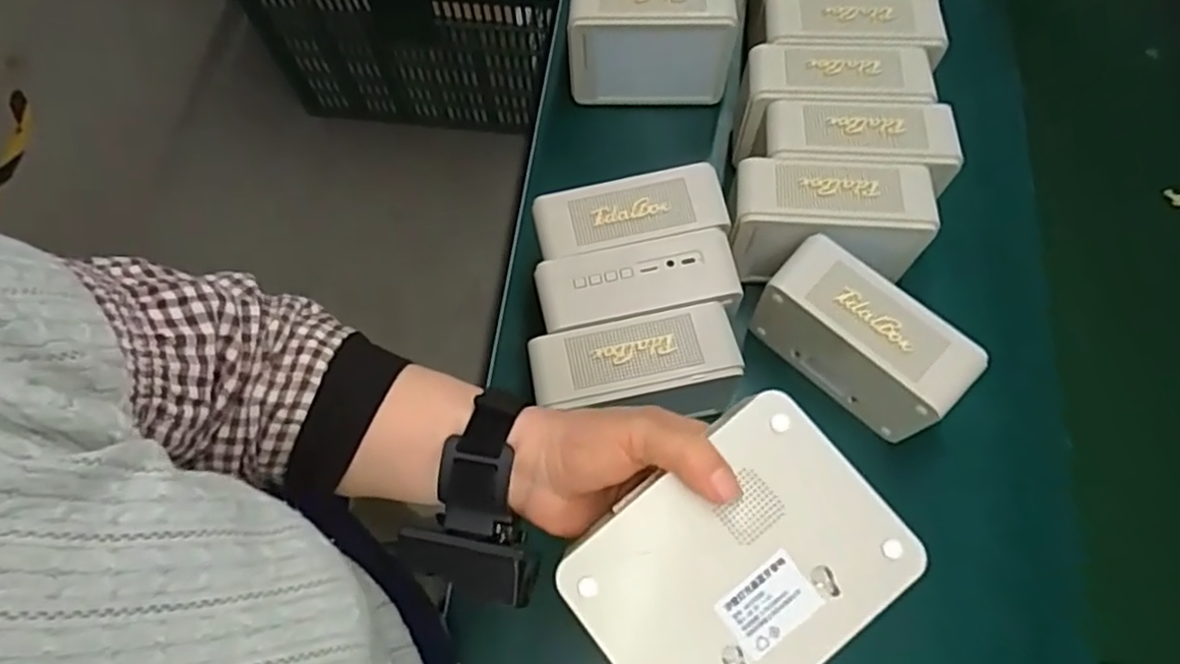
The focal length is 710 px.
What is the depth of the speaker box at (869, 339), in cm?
50.3
